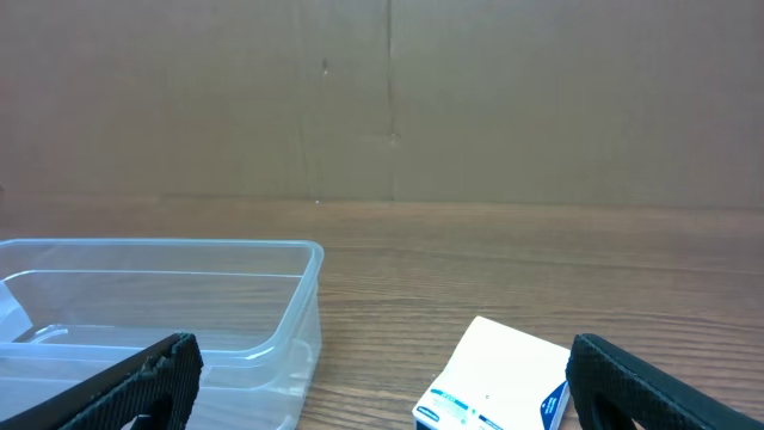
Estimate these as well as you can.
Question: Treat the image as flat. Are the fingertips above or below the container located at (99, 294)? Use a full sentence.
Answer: In the image, the fingertips are below the container located at (99, 294).

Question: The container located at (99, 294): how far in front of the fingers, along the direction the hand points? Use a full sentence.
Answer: Counting only the direction the gripper points, the container located at (99, 294) is ahead of the jaw tips by 24 cm.

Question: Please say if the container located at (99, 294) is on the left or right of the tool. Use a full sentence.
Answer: From the hand's current position, the container located at (99, 294) is to the left.

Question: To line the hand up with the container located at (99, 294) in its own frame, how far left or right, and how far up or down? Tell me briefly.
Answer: Shift 28 cm left and 16 cm down.

